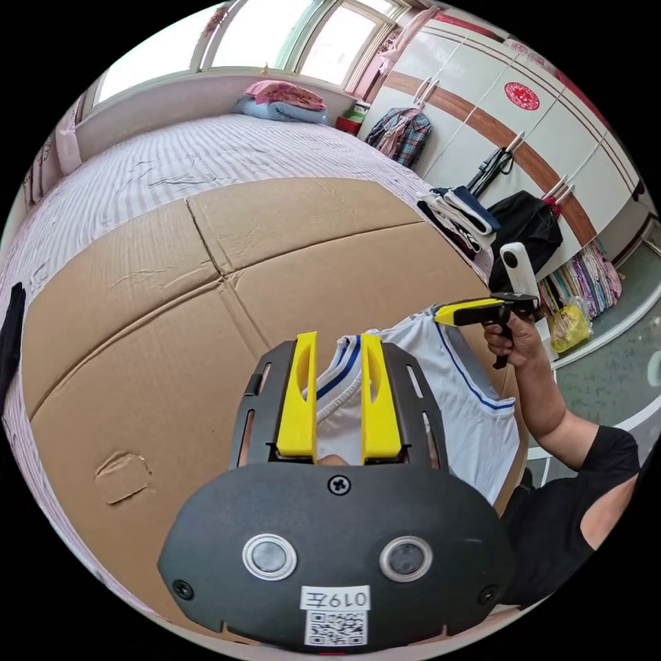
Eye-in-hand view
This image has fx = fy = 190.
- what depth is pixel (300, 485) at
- About 48 mm
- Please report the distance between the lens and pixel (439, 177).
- About 1918 mm
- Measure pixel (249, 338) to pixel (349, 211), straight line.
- About 560 mm
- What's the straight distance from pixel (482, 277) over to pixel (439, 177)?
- About 2240 mm
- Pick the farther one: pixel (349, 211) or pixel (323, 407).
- Pixel (349, 211)
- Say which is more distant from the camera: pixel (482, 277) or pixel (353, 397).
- Pixel (482, 277)
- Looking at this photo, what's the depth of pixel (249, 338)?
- About 315 mm
